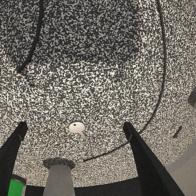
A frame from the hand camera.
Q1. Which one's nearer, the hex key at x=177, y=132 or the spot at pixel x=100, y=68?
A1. the spot at pixel x=100, y=68

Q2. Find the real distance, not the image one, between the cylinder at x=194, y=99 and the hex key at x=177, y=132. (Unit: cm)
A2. 11.4 cm

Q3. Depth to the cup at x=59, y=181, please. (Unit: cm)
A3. 19.2 cm

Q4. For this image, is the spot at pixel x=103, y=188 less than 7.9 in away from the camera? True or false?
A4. false

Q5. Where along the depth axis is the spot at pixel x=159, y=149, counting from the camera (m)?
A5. 0.296 m

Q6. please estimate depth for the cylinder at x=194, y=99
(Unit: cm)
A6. 18.9 cm

